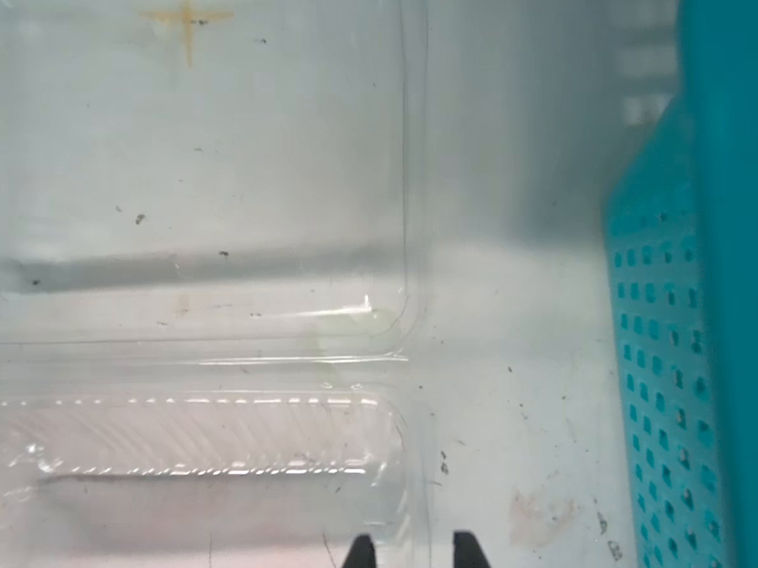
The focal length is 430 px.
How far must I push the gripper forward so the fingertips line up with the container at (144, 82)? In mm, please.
~128 millimeters.
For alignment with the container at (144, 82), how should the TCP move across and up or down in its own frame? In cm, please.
10.5 centimeters left; 8.5 centimeters up.
